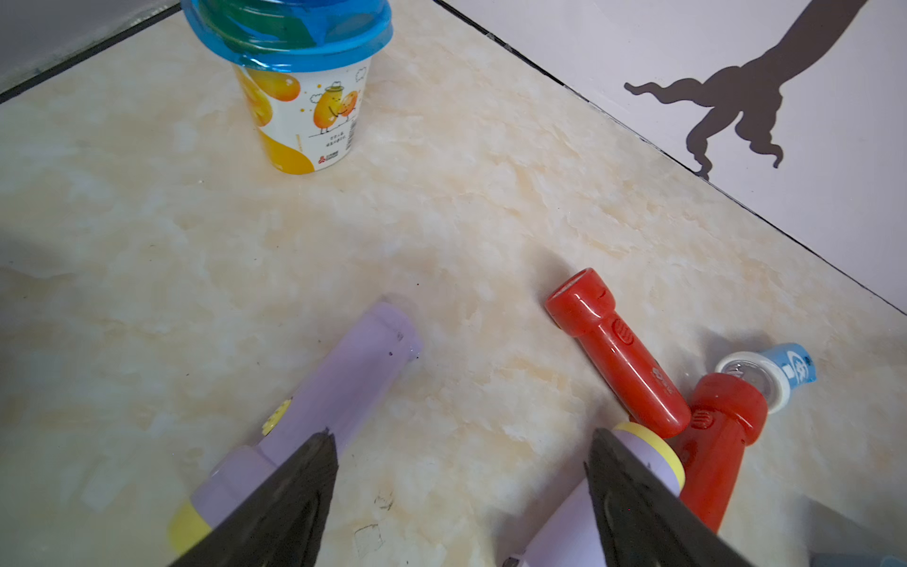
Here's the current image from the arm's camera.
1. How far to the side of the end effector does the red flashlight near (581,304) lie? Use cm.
Probably 8.8 centimeters right.
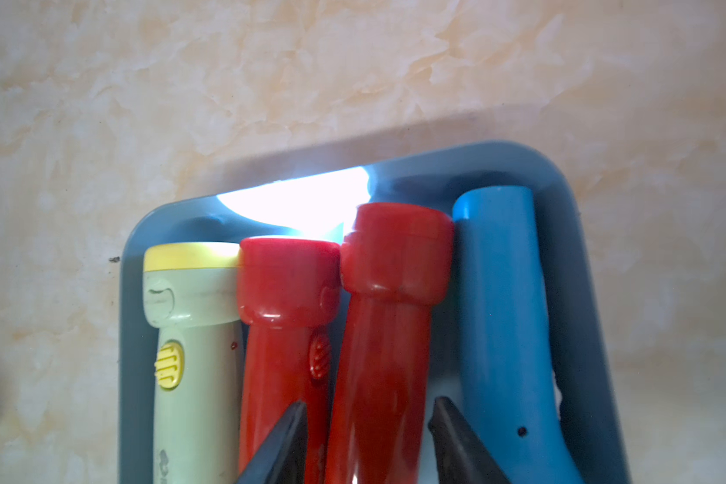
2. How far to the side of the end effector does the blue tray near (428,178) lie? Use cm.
Probably 2.3 centimeters right.
